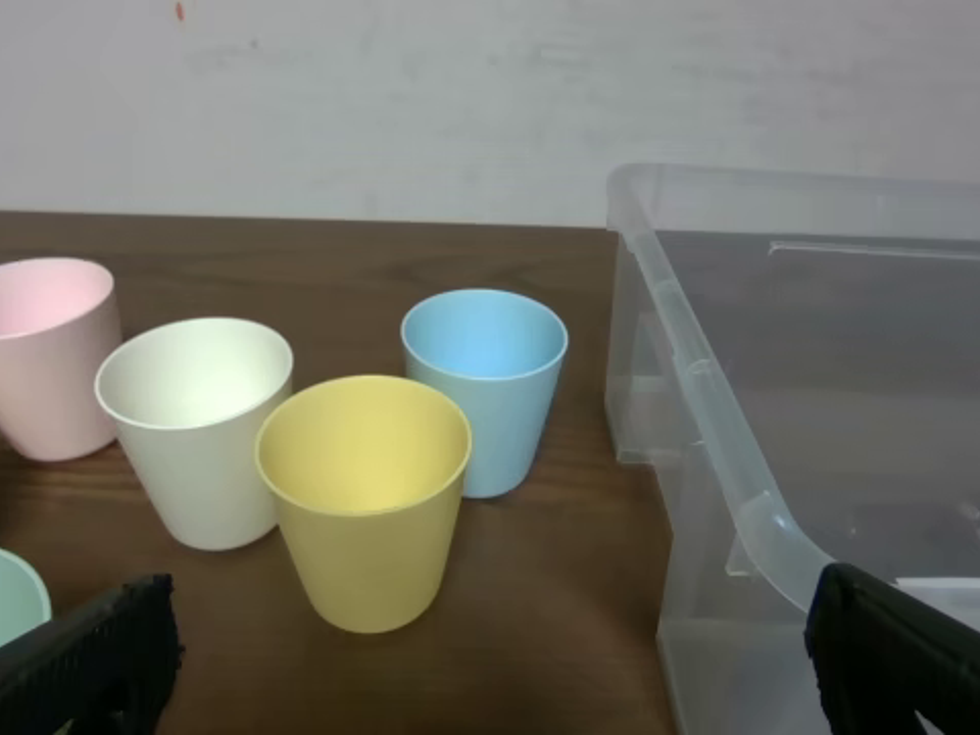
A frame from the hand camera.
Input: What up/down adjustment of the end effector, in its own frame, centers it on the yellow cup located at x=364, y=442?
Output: Down 7.8 centimeters.
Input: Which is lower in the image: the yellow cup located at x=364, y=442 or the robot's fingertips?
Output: The robot's fingertips.
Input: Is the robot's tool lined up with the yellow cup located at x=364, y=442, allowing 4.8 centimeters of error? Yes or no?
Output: No.
